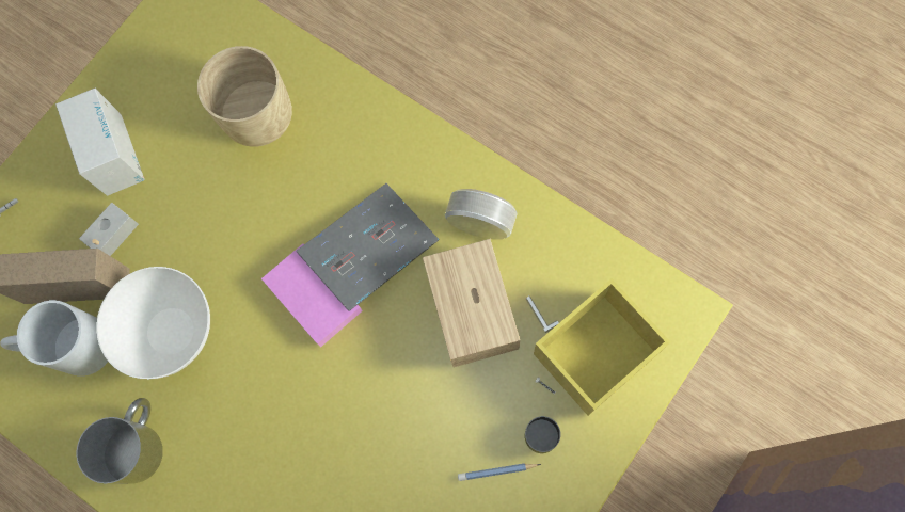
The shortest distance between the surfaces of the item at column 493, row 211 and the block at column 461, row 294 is 0.015 m.
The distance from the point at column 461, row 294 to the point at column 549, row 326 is 0.124 m.
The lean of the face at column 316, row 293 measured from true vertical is 90 deg.
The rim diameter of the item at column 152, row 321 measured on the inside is 0.133 m.
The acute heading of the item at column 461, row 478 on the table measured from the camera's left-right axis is 9 deg.
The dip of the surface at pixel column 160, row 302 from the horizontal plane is 47 deg.
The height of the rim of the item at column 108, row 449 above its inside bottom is 0.073 m.
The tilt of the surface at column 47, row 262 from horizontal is 0 deg.
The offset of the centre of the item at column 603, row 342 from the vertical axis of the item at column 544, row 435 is 0.121 m.
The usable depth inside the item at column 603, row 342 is 0.074 m.
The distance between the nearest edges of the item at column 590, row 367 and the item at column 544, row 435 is 0.038 m.
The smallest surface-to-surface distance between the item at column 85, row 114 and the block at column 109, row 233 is 0.025 m.
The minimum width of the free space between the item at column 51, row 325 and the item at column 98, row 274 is 0.020 m.
